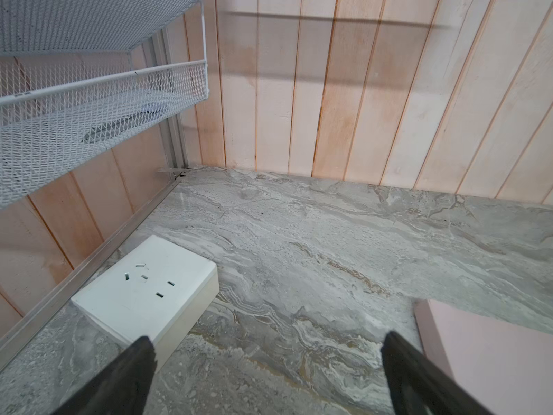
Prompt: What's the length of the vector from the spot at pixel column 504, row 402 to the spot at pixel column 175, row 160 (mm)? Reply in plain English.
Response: About 545 mm apart.

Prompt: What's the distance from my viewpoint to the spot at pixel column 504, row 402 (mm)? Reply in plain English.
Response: 166 mm, roughly.

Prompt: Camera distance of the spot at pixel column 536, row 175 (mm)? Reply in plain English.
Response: 433 mm.

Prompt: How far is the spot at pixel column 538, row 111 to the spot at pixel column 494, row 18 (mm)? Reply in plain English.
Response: Estimated: 160 mm.

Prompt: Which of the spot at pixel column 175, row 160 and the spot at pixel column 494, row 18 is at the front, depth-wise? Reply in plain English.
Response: The spot at pixel column 494, row 18 is the nearer one.

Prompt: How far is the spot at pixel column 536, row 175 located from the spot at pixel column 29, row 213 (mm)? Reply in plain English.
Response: Roughly 763 mm.

